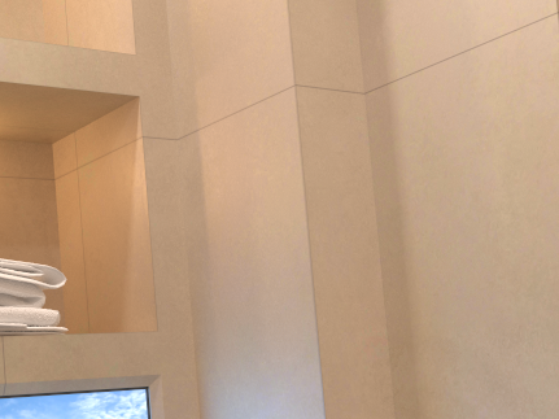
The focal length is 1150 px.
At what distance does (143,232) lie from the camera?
216 centimetres

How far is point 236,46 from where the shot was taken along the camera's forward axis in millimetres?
2069

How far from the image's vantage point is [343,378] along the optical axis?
1868 mm

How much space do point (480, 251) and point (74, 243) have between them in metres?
0.95

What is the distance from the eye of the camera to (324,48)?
1980 mm

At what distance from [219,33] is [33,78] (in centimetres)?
34

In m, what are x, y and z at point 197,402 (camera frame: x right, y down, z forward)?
(-0.15, 0.36, 2.13)

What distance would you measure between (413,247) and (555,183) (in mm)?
307

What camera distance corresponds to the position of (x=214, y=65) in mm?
2124

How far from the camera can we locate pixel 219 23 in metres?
2.11

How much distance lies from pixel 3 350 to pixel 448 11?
92 cm

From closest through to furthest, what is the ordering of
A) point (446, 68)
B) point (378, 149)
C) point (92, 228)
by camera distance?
point (446, 68), point (378, 149), point (92, 228)

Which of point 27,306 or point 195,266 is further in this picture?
point 195,266

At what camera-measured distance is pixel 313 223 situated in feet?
6.21

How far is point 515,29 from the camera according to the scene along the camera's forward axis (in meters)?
1.75

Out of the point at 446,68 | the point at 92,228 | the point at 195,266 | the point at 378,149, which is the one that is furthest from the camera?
the point at 92,228

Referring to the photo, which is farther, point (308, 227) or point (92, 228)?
point (92, 228)

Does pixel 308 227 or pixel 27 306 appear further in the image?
pixel 27 306

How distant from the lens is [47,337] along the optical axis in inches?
77.7

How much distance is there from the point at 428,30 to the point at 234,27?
0.37m

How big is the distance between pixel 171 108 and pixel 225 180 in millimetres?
227

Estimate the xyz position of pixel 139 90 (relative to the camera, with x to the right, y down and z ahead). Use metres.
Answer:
(-0.26, -0.22, 2.19)

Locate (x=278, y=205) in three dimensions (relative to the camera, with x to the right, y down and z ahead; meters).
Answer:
(0.00, -0.01, 1.95)
